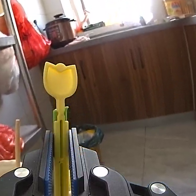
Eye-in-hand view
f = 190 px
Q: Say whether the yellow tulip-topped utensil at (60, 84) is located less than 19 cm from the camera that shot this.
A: yes
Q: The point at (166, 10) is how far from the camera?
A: 160.7 cm.
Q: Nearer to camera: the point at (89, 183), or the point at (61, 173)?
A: The point at (89, 183) is closer to the camera.
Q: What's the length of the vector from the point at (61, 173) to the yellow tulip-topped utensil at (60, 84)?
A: About 6.0 cm, straight-line.
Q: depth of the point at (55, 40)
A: I'd say 153.3 cm.
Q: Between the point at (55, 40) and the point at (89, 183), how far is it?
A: Around 159.0 cm, point to point.
